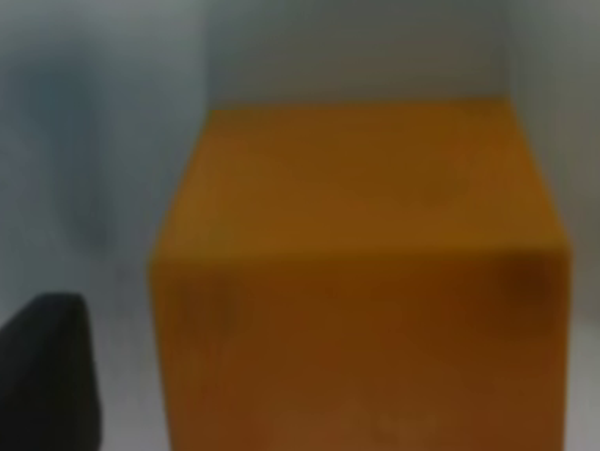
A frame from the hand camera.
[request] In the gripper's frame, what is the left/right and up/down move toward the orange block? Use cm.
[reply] left 0.2 / up 1.9
